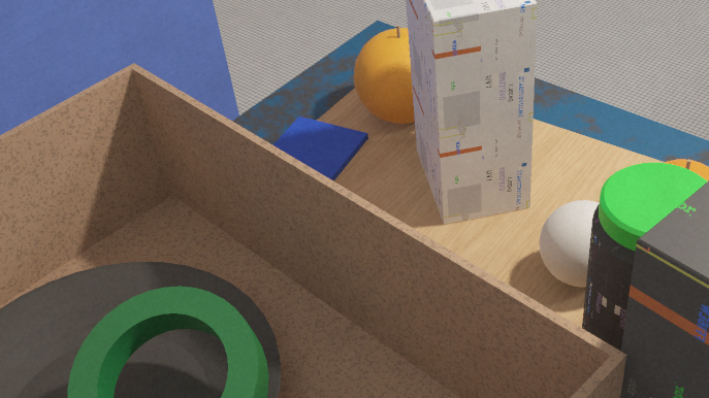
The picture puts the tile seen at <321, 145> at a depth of 740mm.
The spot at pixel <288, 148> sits 742mm from the camera.
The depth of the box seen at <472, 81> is 587mm.
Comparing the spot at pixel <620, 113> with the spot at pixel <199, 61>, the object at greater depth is the spot at pixel <199, 61>.
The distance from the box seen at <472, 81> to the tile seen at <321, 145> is 187mm.
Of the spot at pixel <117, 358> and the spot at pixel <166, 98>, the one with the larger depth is the spot at pixel <166, 98>.
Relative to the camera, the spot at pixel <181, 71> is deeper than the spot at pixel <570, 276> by 517mm.
